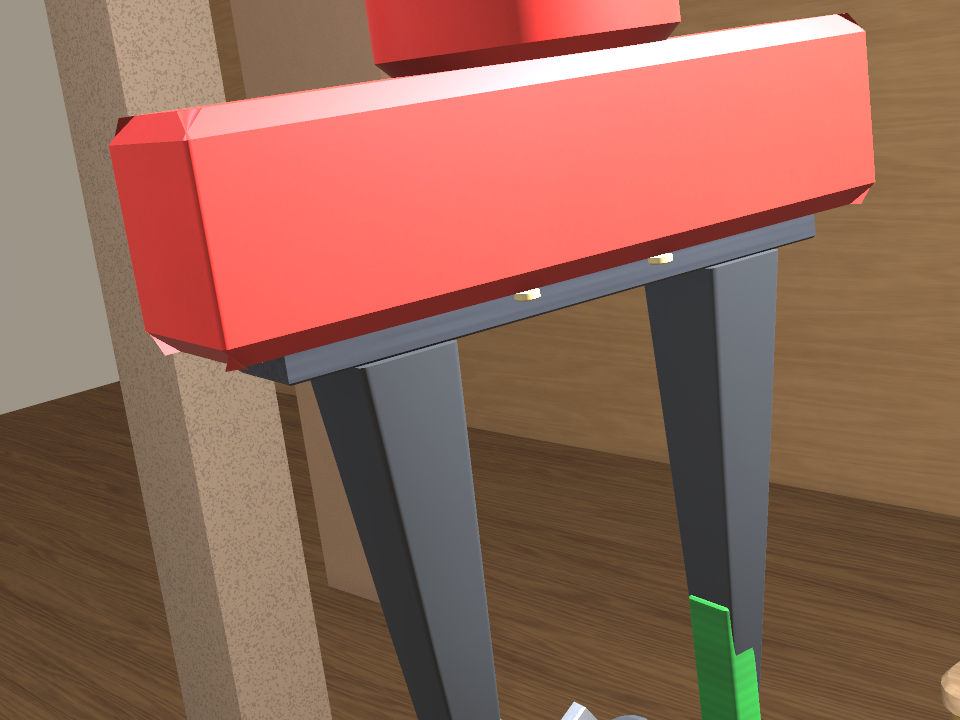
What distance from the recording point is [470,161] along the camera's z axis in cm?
22.9

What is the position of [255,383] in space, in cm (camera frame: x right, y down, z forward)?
(-30.5, 3.2, 178.1)

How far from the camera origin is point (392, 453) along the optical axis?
234 mm

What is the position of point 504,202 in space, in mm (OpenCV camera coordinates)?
(4, -28, 234)

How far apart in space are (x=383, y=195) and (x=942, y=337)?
266.3 centimetres

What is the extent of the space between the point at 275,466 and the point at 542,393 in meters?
1.921

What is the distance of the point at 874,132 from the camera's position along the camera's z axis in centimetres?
270.2

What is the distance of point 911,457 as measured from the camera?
282.6 centimetres

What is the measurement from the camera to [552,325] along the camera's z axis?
357.8 cm

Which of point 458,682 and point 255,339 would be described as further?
point 458,682

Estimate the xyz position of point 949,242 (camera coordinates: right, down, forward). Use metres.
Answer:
(0.945, -0.236, 2.636)

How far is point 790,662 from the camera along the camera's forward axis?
2244 mm

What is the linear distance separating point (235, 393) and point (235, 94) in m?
2.939

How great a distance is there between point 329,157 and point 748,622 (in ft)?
0.502

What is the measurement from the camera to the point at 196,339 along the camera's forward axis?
0.214 m

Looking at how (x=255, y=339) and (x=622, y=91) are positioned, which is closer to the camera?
(x=255, y=339)

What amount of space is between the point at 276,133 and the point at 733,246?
0.113 metres

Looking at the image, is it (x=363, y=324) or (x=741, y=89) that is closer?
(x=363, y=324)

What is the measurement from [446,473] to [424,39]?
3.08 inches

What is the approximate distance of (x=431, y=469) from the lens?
239mm

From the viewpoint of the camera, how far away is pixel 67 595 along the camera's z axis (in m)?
3.021
